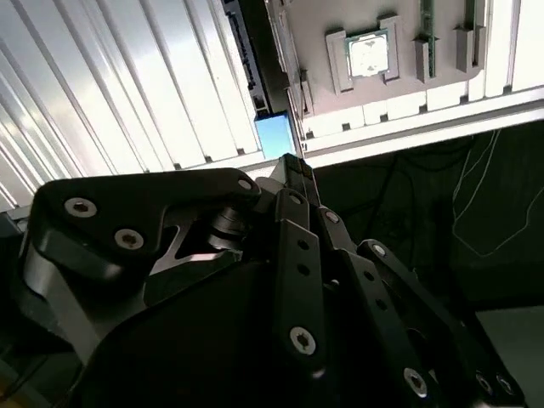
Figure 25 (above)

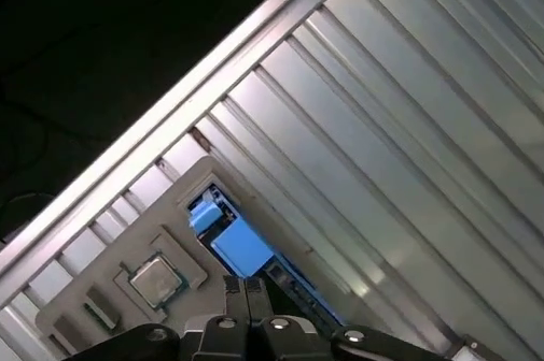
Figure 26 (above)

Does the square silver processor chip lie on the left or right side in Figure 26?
left
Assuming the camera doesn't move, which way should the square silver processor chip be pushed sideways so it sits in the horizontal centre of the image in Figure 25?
left
